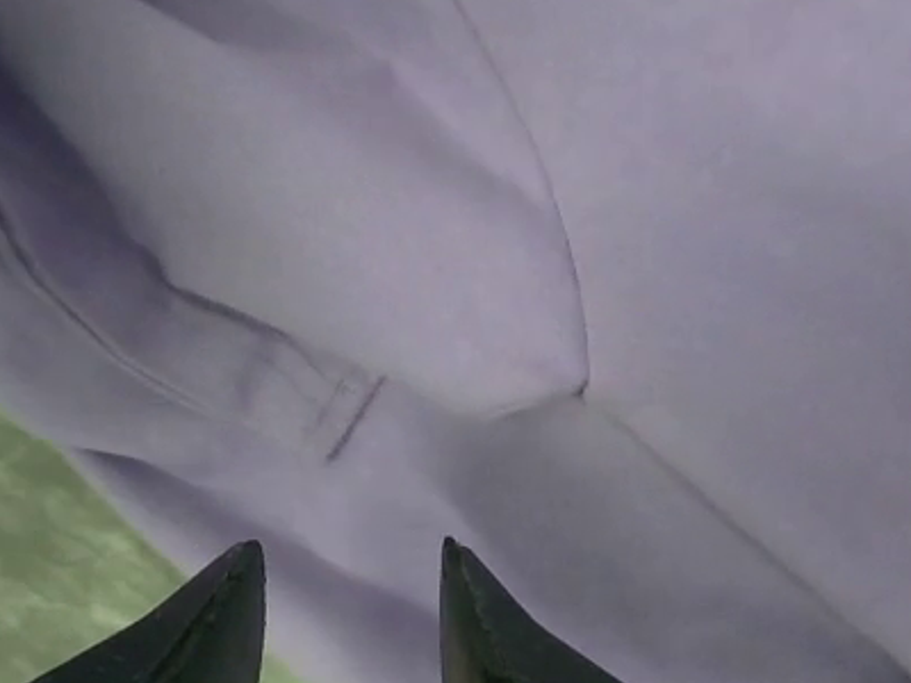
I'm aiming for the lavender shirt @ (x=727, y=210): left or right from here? right
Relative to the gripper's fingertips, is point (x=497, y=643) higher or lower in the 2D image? lower
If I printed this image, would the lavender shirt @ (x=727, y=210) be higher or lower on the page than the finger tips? higher
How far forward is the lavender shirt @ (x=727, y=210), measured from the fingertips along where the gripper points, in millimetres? 51 mm
